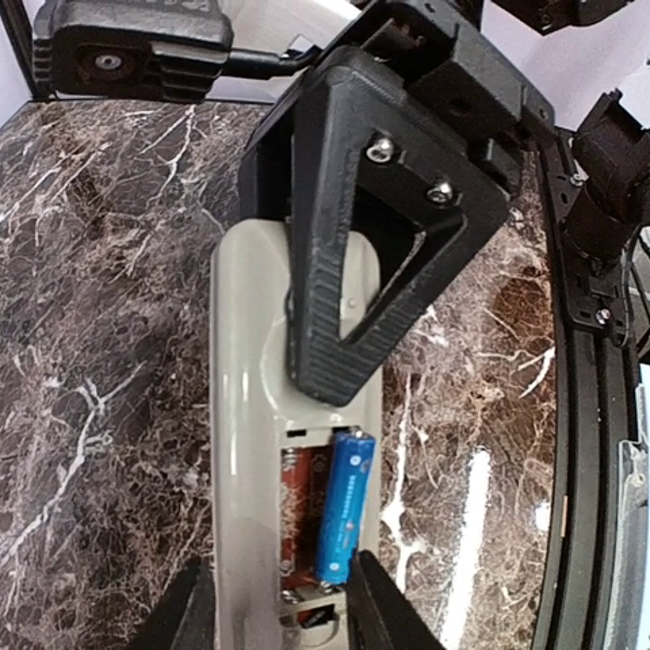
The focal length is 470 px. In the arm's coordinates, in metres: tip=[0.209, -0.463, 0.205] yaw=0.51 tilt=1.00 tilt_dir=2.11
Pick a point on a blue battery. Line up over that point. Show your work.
Blue battery: at (352, 446)
Where the gripper would land: (284, 576)
Offset right in the picture ≈ 0.018 m
Offset up in the picture ≈ 0.030 m
Picture right, in the arm's axes = (cos(yaw), sin(yaw)) = (cos(0.51), sin(0.51)) = (0.873, 0.488)
Picture up, in the arm's axes = (-sin(yaw), cos(yaw)) = (-0.488, 0.873)
Move = offset right · picture right + offset up · picture up = 0.018 · (0.873, 0.488) + 0.030 · (-0.488, 0.873) = (0.001, 0.035) m
New position = tip + move = (0.209, -0.463) + (0.001, 0.035) = (0.210, -0.428) m
Distance to move = √(0.001² + 0.035²) = 0.035 m
Lined up already (within 0.02 m)? 0.035 ≥ 0.02, so no
